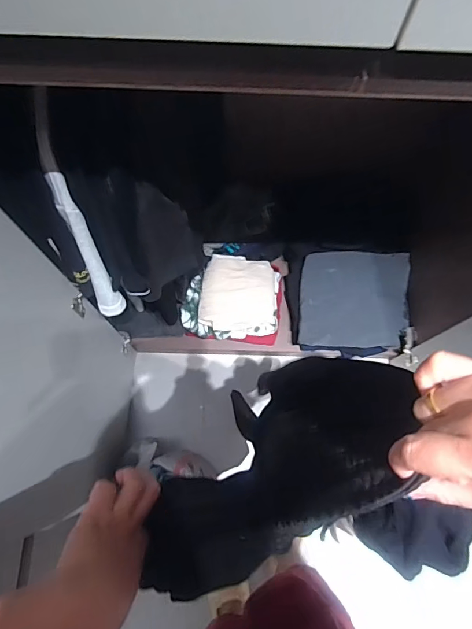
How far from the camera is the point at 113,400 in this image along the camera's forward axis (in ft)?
3.509

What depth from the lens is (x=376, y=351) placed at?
1186mm

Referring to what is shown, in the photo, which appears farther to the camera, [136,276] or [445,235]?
[445,235]

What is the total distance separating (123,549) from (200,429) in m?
0.930

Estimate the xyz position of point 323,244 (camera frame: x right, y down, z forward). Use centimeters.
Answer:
(25.2, -20.0, 119.3)

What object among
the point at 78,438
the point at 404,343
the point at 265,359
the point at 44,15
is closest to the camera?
the point at 44,15

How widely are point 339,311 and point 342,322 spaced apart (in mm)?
33

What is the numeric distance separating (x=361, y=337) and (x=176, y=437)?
2.001 ft

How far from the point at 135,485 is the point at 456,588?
0.942 m

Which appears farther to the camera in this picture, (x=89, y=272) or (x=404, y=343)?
(x=404, y=343)

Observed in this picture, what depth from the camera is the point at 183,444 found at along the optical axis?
1.213 m

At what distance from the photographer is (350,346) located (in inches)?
46.96

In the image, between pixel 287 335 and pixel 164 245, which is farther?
pixel 287 335

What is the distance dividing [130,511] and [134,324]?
0.903 metres

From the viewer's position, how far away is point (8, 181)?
2.007 ft

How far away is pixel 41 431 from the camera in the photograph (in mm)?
625

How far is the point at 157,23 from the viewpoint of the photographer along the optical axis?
2.356ft

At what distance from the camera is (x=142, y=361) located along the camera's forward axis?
4.287ft

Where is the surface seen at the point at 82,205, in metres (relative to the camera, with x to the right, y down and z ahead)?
(-0.223, -0.158, 0.602)

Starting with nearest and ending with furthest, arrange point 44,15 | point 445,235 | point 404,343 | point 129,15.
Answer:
point 44,15 → point 129,15 → point 445,235 → point 404,343

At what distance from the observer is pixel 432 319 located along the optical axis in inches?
42.50

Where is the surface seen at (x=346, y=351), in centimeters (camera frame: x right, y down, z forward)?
(31.8, 10.6, 119.7)

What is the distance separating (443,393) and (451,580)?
99.3 cm
